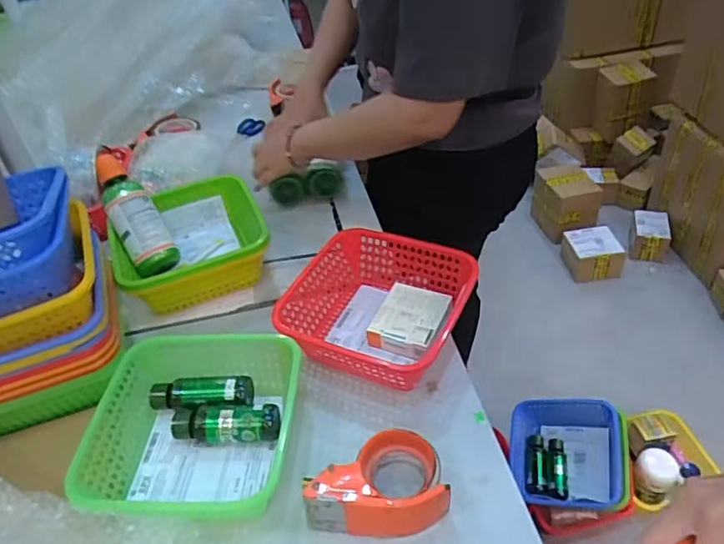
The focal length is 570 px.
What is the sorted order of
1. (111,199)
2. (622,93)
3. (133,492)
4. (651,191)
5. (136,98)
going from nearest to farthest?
(133,492), (111,199), (136,98), (651,191), (622,93)

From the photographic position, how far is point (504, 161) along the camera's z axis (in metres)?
0.929

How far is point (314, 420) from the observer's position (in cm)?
70.0

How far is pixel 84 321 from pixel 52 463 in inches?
7.94

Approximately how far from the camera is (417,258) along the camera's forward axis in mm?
822

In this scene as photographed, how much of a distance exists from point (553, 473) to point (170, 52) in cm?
125.9

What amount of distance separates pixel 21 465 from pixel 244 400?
28.1 centimetres

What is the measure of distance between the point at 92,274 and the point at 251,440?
0.864ft

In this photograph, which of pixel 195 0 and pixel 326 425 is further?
pixel 195 0

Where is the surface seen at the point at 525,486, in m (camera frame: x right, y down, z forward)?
(0.360, 0.472, 1.242)

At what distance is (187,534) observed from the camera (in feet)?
1.867

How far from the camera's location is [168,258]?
0.880m

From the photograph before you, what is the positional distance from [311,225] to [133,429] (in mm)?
475

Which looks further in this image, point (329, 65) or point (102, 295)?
point (329, 65)

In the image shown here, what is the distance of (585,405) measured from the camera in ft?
4.184

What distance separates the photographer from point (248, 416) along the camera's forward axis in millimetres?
663

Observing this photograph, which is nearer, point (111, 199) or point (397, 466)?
point (397, 466)

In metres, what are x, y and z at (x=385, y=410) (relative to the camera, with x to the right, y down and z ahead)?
(0.029, 0.171, 0.701)

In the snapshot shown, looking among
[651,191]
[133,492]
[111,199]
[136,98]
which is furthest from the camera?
[651,191]

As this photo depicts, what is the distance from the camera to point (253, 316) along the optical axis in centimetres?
84.4

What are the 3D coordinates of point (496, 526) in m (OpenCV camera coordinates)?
(0.140, 0.264, 0.586)

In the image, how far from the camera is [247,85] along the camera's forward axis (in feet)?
4.671

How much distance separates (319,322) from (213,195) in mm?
318
